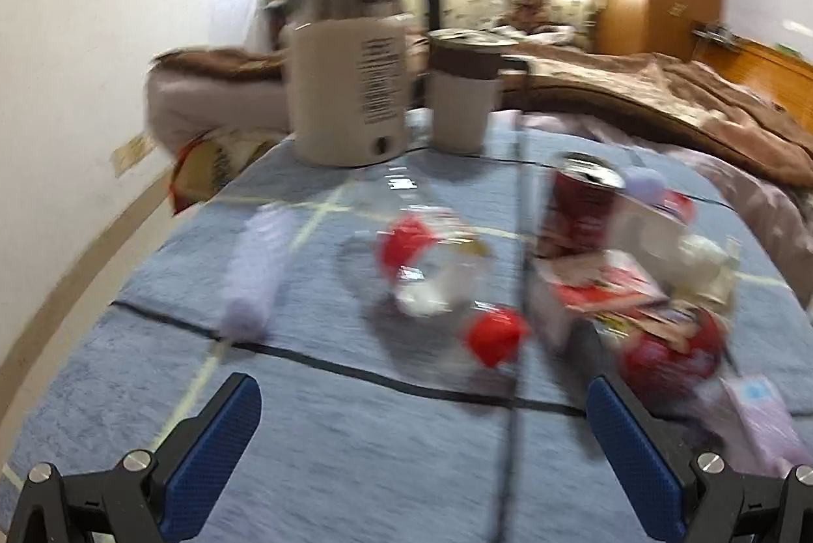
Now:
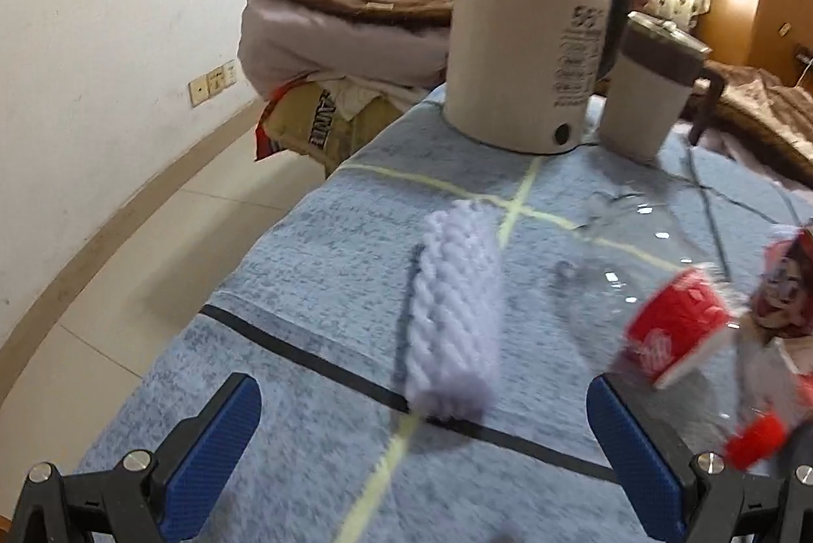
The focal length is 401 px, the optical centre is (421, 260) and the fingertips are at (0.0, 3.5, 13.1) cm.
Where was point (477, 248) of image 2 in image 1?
[266, 234]
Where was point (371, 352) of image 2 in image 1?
[203, 310]
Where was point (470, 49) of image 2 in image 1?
[299, 93]
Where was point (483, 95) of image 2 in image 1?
[314, 127]
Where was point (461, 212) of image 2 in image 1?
[261, 213]
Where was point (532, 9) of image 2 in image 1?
[333, 51]
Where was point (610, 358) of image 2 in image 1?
[376, 296]
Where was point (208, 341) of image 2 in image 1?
[111, 320]
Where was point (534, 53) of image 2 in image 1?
[342, 86]
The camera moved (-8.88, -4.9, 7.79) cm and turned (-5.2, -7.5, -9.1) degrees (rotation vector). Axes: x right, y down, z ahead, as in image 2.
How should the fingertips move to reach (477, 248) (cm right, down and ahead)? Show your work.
Same point in image 1: (266, 234)
Lens distortion: too large to triangulate
Depth by eye ≈ 18.3 cm
Right of the camera = (x - centre x) × depth / focal length = (477 - 421) × 18.3 / 401 = 2.6 cm
Down from the camera = (y - centre y) × depth / focal length = (248 - 260) × 18.3 / 401 = -0.5 cm
From the fingertips = (right, down, depth) - fingertips = (2.6, -0.5, 18.3) - (0.0, 3.5, 13.1) = (2.6, -4.0, 5.2) cm
Between the fingers? no
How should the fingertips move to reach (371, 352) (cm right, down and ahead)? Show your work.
Same point in image 1: (203, 310)
Lens distortion: significant, but it mostly cancels in the depth
Without the rotation = (203, 310) rotated by (5.2, 7.5, 9.1) degrees = (265, 243)
Disparity in y = 243 - 352 = -109 px
Pixels from centre = 243 - 260 = -17 px
Depth = (focal length × move down - pixels from centre × move ahead) / disparity = (401 × (-4.9) - (-17) × 7.79) / (-109) = (-1964.9 - (-132.43)) / (-109) = -1832.47 / (-109) = 16.8 cm
Right of the camera = (x - centre x) × depth / focal length = (371 - 421) × 16.8 / 401 = -2.1 cm
Down from the camera = (y - centre y) × depth / focal length = (352 - 260) × 16.8 / 401 = 3.9 cm
From the fingertips = (right, down, depth) - fingertips = (-2.1, 3.9, 16.8) - (0.0, 3.5, 13.1) = (-2.1, 0.4, 3.7) cm
Between the fingers? no
